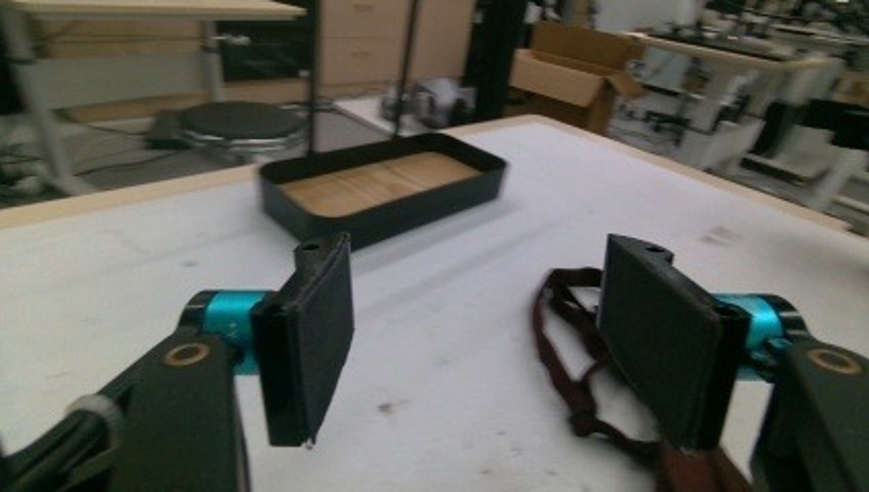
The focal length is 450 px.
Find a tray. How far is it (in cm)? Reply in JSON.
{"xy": [371, 189], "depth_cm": 36.3}
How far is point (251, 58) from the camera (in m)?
2.482
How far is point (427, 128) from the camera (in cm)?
247.6
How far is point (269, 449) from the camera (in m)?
0.175
